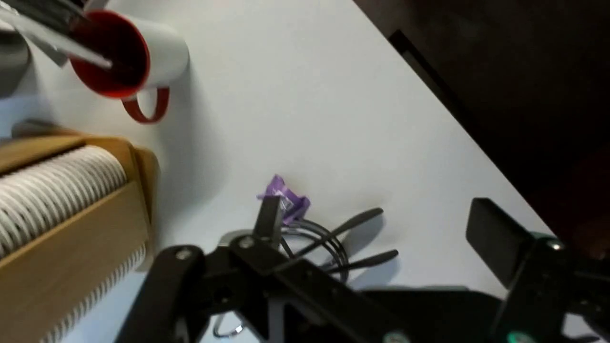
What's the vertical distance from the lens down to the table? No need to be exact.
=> The camera is at 468 mm.
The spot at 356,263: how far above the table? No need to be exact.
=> Its height is 16 mm.
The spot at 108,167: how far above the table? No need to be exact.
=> It's 60 mm up.
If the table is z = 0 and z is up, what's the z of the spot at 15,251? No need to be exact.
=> Its height is 221 mm.
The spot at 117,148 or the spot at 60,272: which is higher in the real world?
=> It's the spot at 60,272.
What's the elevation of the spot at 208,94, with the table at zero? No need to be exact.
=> It's 0 mm up.
